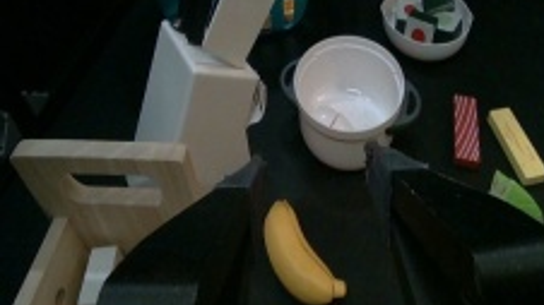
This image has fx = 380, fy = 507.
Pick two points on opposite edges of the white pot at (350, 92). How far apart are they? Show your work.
Actual size ≈ 11.5 cm
Edges: (304, 134), (391, 56)
Size in the image = sqrt((391 - 304)^2 + (134 - 56)^2) = 117 px
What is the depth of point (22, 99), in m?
0.41
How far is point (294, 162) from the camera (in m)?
0.40
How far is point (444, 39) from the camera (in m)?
0.47
